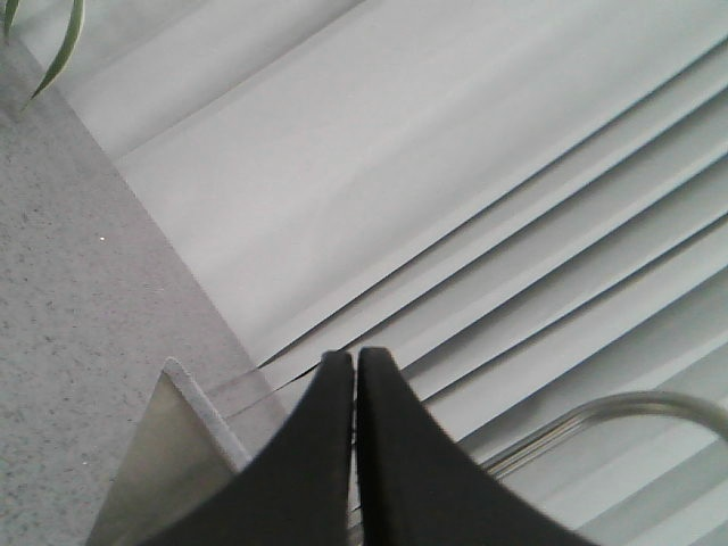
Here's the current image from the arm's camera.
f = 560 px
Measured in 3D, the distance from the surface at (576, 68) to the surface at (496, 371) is 37.5 centimeters.
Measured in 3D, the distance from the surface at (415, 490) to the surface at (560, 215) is 65.6 centimeters.
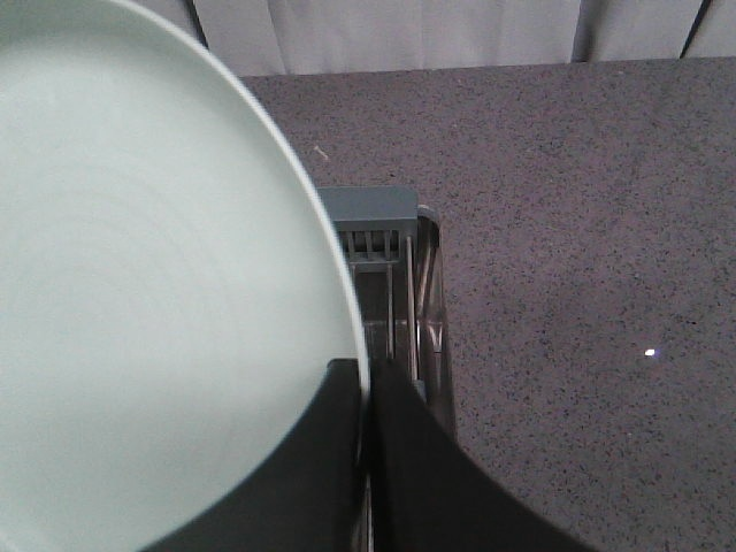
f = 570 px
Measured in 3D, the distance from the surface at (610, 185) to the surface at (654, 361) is 16.1 centimeters.
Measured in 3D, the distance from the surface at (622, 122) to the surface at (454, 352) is 28.3 centimeters.
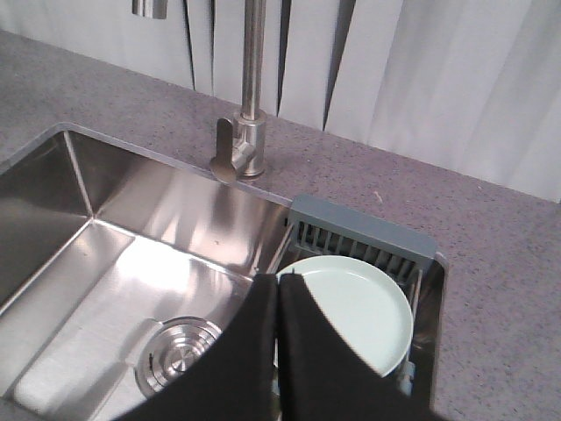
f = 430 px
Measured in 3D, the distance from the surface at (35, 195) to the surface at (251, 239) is 33.0 centimeters.
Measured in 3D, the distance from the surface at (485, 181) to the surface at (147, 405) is 68.8 centimeters.
